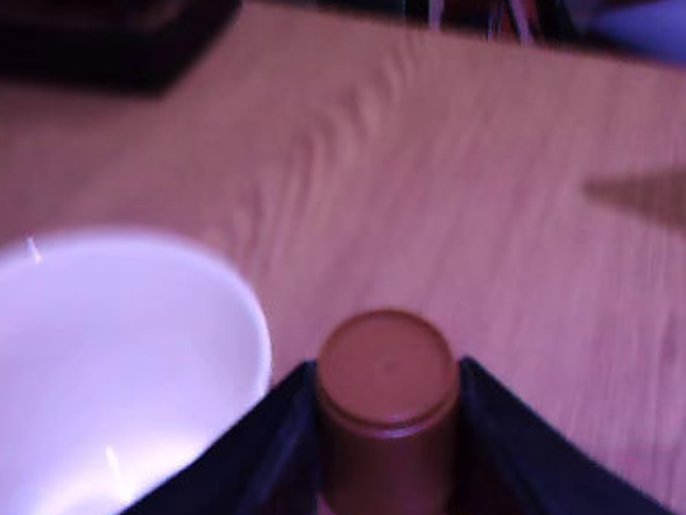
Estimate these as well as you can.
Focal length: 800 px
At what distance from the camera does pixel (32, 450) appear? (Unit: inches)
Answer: Its depth is about 8.2 in.
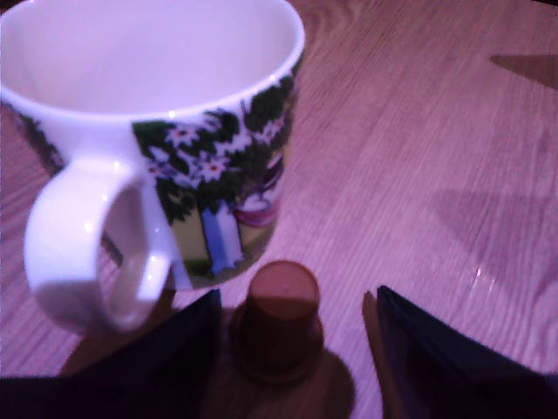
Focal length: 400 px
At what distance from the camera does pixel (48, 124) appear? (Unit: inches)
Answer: Its depth is about 3.2 in.
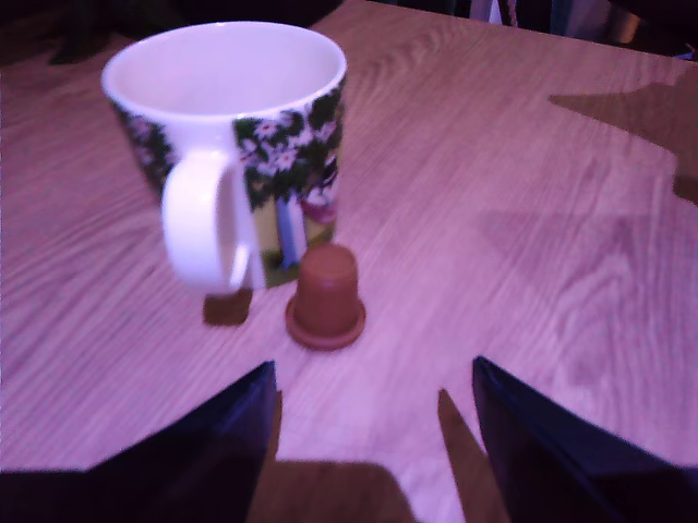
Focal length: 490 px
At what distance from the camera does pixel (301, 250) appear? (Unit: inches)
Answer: Its depth is about 7.6 in.
